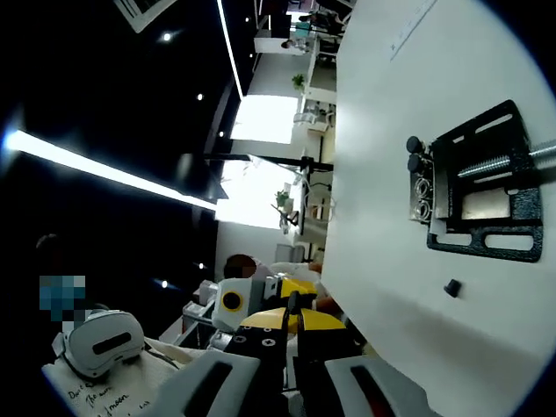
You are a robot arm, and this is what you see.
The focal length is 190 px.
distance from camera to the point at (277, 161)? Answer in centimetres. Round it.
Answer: 85 centimetres or so.
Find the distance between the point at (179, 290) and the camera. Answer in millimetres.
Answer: That's 3080 millimetres.
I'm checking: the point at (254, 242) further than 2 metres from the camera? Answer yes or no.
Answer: yes
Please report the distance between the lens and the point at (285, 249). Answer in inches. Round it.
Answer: The point at (285, 249) sits about 154 inches away.
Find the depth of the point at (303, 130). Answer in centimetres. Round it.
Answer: That's 430 centimetres.
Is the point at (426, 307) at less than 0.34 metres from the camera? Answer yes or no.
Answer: yes
